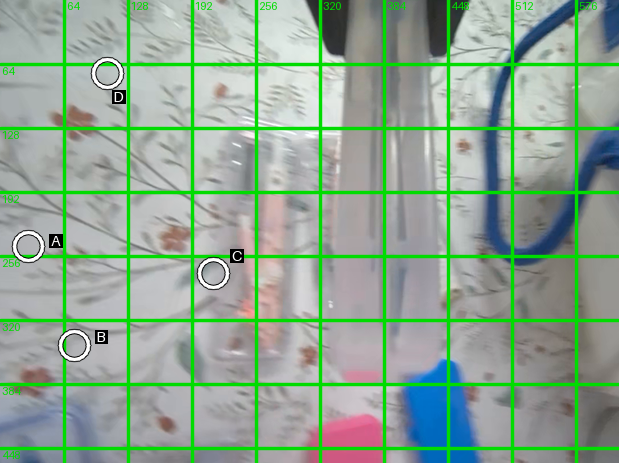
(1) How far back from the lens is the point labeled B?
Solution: 8.8 inches
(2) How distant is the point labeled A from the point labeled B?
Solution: 2.1 inches
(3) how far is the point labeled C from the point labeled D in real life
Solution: 4.9 inches
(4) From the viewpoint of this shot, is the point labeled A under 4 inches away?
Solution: No
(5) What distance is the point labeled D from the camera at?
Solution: 10.0 inches
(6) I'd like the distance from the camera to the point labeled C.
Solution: 9.8 inches
